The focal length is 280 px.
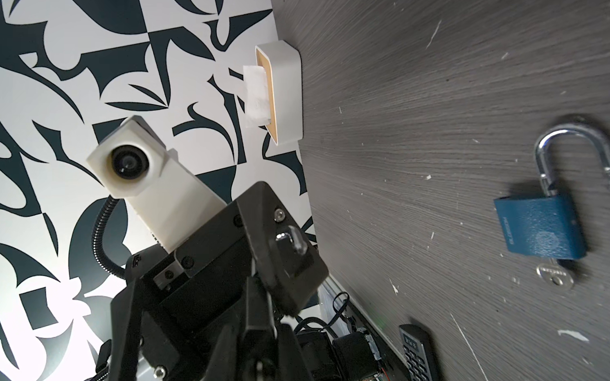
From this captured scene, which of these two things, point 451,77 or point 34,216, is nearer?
point 451,77

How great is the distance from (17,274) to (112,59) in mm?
526

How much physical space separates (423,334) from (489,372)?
0.250 ft

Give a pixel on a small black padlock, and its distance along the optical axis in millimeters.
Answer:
(261,367), 73 millimeters

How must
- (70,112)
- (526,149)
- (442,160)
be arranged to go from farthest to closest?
1. (70,112)
2. (442,160)
3. (526,149)

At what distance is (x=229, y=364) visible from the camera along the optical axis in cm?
7.1

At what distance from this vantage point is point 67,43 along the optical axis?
522 millimetres

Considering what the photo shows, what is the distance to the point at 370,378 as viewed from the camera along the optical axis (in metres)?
0.490

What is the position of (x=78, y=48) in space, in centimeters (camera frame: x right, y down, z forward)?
(-50.6, -29.9, 53.1)

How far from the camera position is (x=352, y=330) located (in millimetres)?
539

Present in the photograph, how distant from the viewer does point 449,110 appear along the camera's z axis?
0.806 ft

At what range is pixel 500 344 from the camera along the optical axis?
262 mm

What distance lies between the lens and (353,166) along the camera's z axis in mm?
426

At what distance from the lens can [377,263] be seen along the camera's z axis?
42.9 centimetres

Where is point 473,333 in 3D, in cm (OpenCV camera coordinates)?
(14.9, 12.1, 28.6)

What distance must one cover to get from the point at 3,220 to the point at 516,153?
88.9cm

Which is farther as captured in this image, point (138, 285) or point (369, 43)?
point (369, 43)

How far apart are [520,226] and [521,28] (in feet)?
0.368
